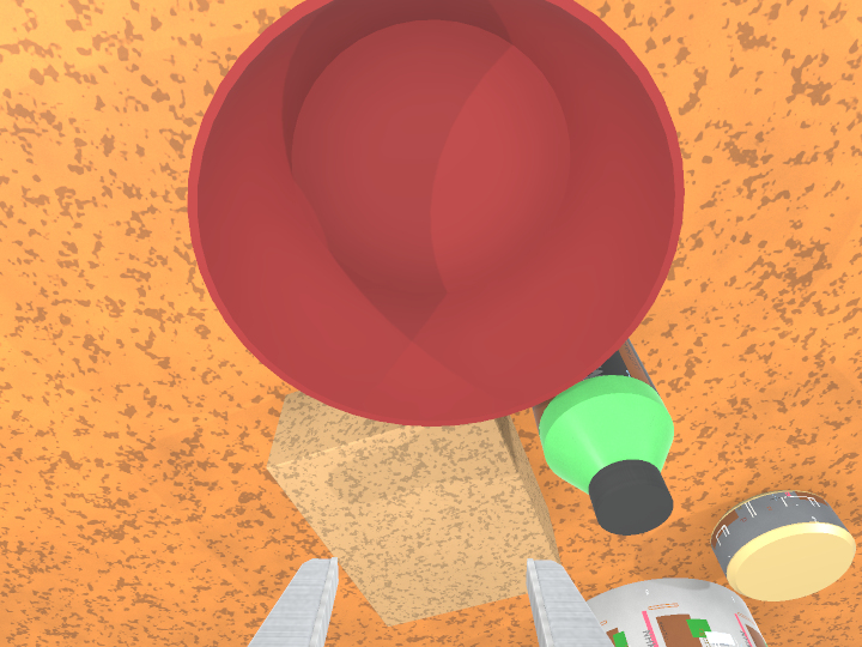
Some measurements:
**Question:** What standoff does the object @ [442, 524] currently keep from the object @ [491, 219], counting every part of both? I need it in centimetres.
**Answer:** 1 centimeter

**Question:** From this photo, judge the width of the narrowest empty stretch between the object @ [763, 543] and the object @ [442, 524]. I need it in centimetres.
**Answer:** 12 centimeters

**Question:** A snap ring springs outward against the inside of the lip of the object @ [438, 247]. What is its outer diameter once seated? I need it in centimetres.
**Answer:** 17 centimeters

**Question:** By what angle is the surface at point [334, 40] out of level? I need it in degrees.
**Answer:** 70°

